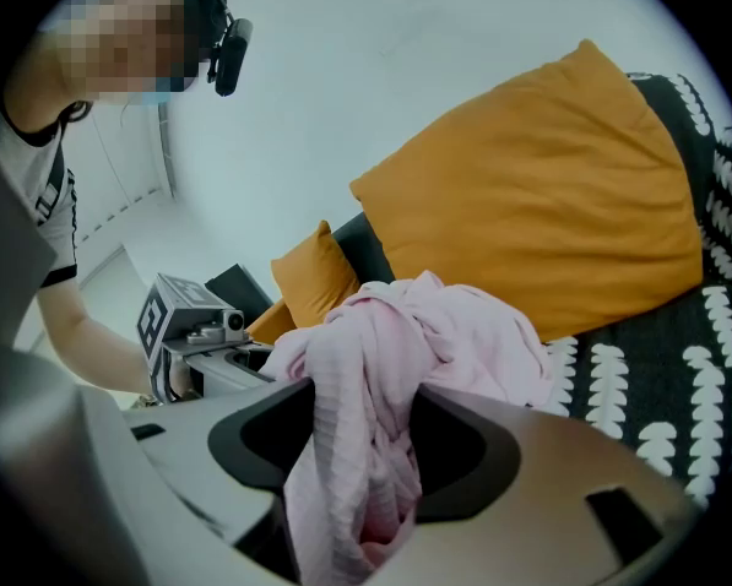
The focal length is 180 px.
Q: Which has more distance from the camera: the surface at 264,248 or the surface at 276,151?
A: surface at 264,248
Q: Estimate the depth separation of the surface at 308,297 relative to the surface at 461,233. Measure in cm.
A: 36.0
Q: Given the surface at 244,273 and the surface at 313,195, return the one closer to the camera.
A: surface at 313,195
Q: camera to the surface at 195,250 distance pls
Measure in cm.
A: 143.5
